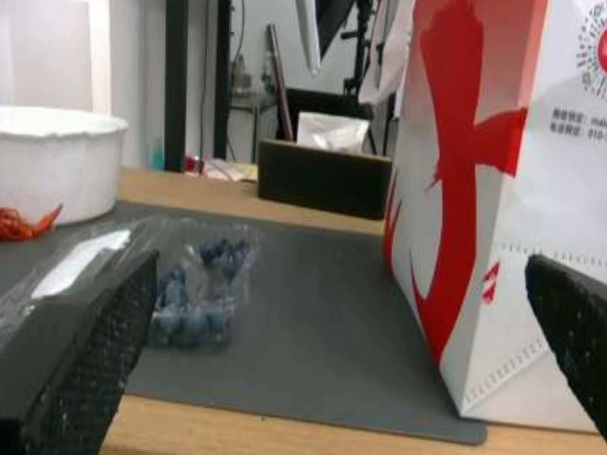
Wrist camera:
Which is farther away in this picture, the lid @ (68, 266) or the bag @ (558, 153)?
the lid
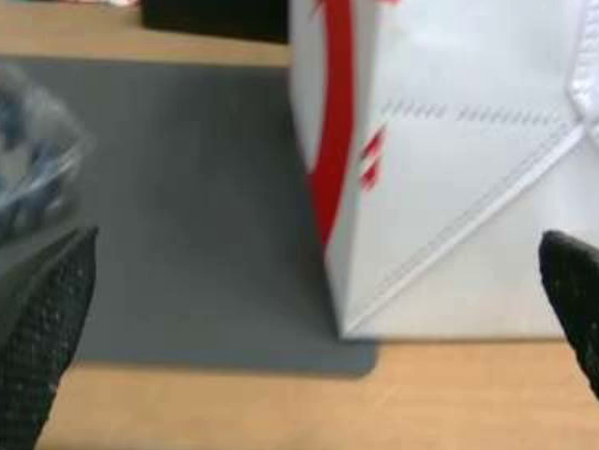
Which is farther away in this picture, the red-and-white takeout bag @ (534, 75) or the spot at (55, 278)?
the red-and-white takeout bag @ (534, 75)
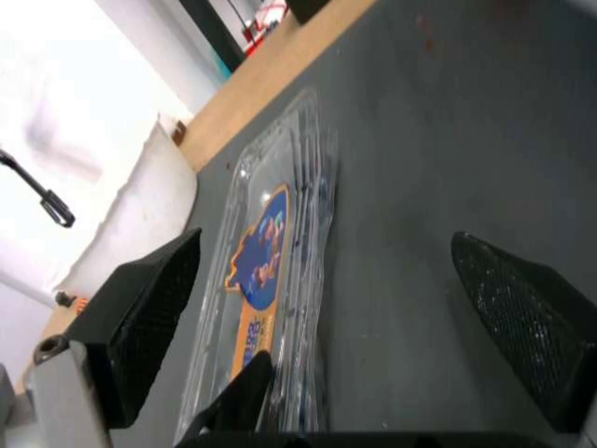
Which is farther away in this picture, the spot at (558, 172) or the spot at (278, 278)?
the spot at (278, 278)
